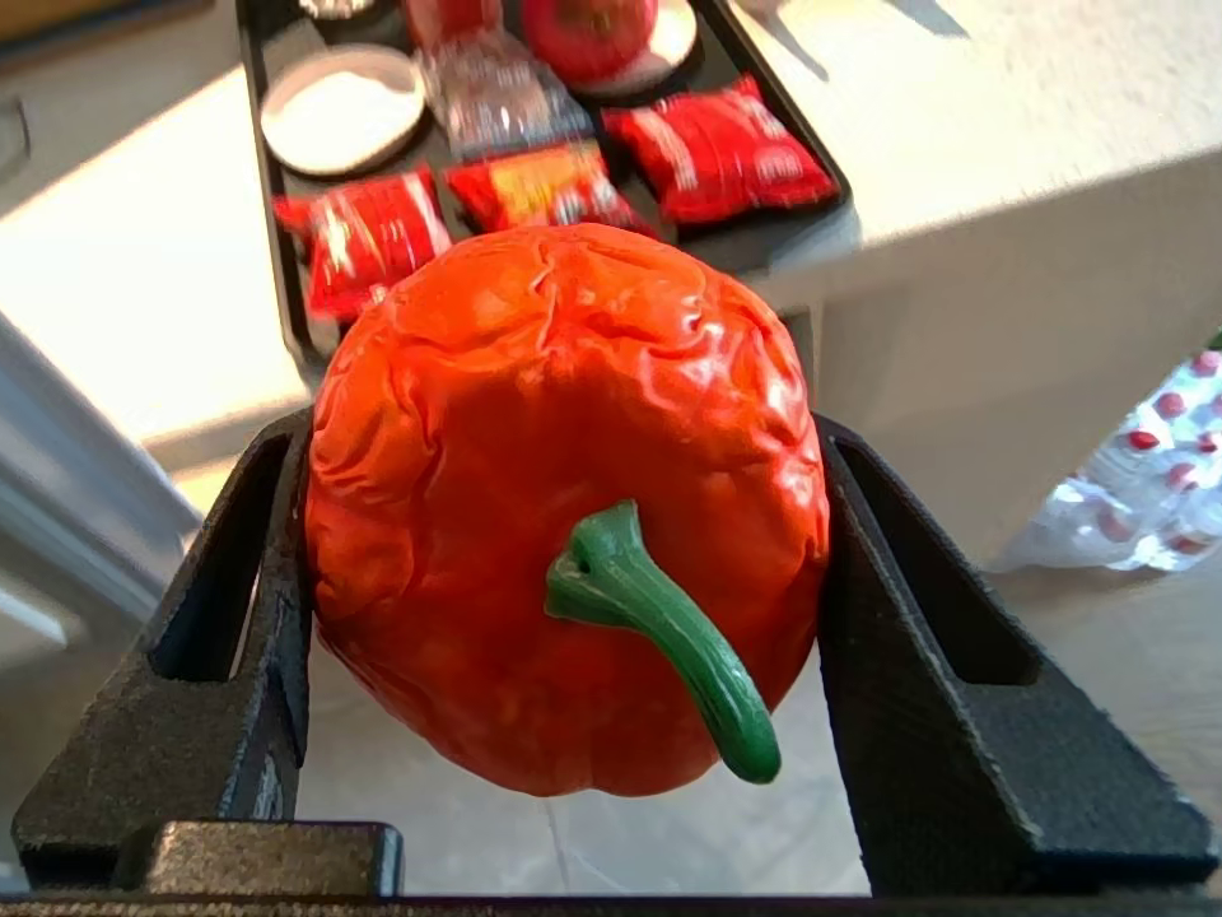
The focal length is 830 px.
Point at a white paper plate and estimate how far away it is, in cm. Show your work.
Location: (343, 106)
Endpoints: (266, 140), (420, 76)
Size in the image = √((420 − 266)² + (140 − 76)²) = 167 px
True size ≈ 10.8 cm
Depth = focal length × true size / size in the image = 830 × 10.8 / 167 = 53.7 cm
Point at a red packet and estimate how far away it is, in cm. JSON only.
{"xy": [727, 167], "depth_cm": 41.8}
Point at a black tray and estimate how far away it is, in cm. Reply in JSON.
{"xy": [280, 36], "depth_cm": 59.7}
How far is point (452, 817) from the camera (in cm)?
112.7
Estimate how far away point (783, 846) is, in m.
1.079
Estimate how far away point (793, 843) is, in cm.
108.2
